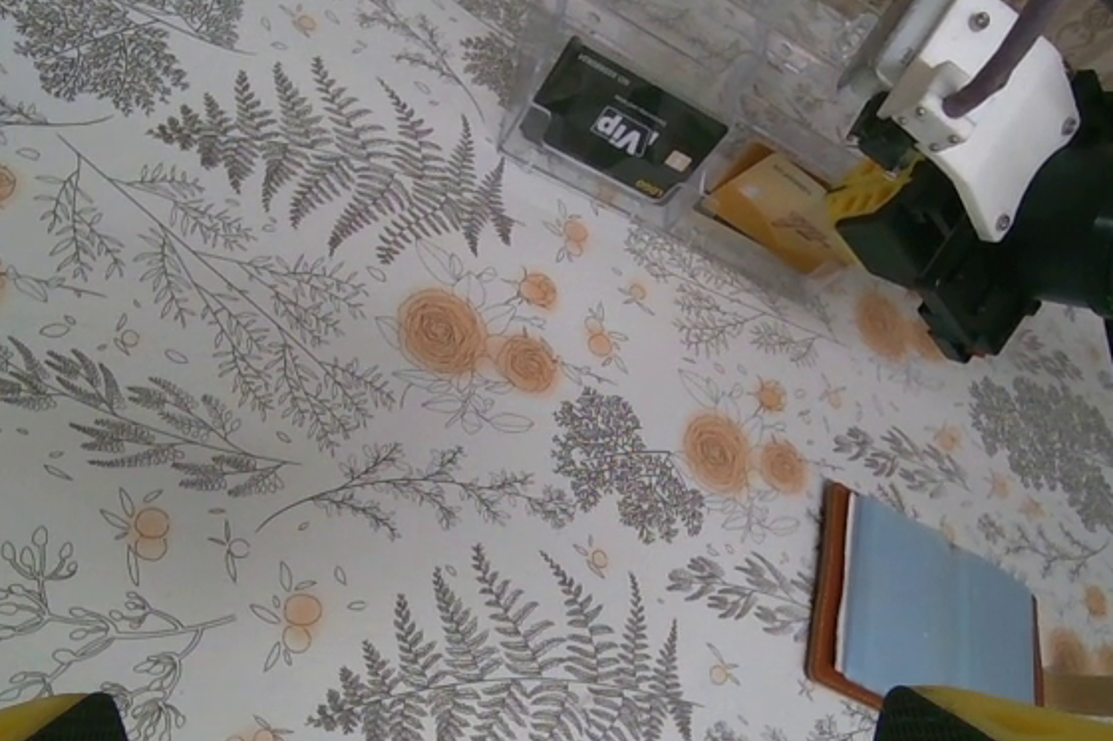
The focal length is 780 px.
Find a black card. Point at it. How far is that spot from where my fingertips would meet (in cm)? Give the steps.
Where the fingertips would meet: pixel (498, 727), depth ≈ 9.4 cm
Black card: pixel (599, 114), depth ≈ 36.6 cm
Ahead = object depth - fingertip depth = 36.6 - 9.4 = 27.2 cm
Right of the fingertips ≈ 5.3 cm
Down from the fingertips ≈ -19.1 cm
Total distance = sqrt(ahead^2 + right^2 + down^2) = sqrt(27.2^2 + 5.3^2 + (-19.1)^2) = 33.7 cm
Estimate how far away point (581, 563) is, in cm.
32.1
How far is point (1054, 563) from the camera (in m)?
0.461
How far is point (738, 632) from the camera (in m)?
0.344
